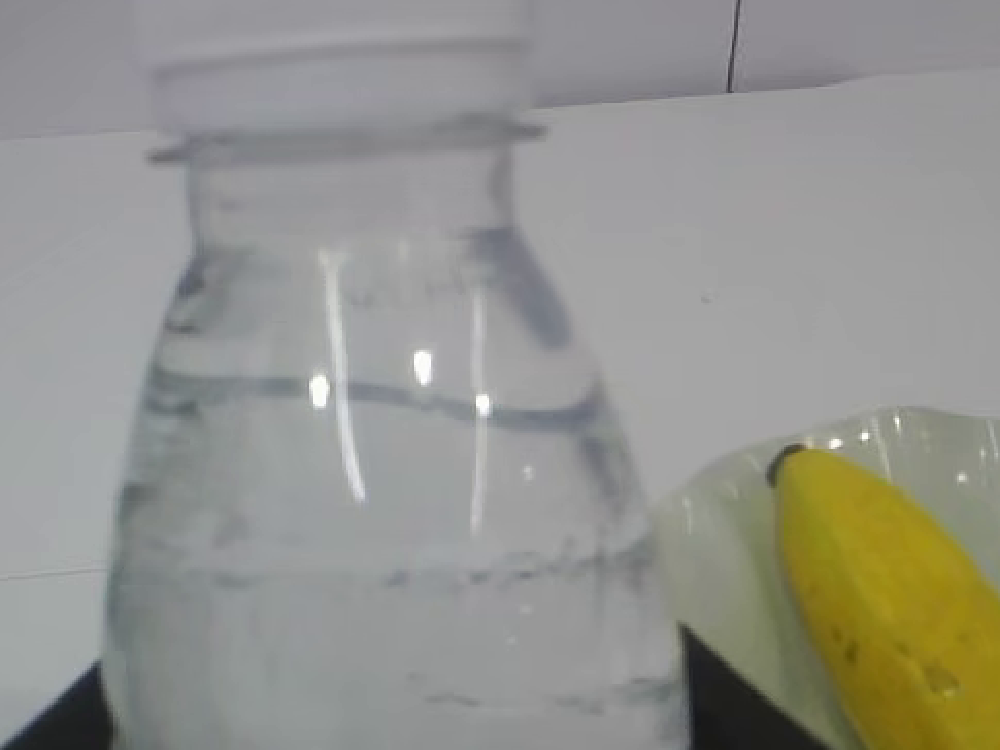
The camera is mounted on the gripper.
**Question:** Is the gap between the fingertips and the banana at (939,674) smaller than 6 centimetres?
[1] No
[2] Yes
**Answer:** 1

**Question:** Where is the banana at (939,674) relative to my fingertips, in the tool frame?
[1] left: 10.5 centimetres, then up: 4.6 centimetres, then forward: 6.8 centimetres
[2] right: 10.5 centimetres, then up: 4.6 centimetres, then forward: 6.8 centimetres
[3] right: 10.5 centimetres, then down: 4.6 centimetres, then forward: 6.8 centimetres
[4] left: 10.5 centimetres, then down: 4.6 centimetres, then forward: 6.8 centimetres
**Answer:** 3

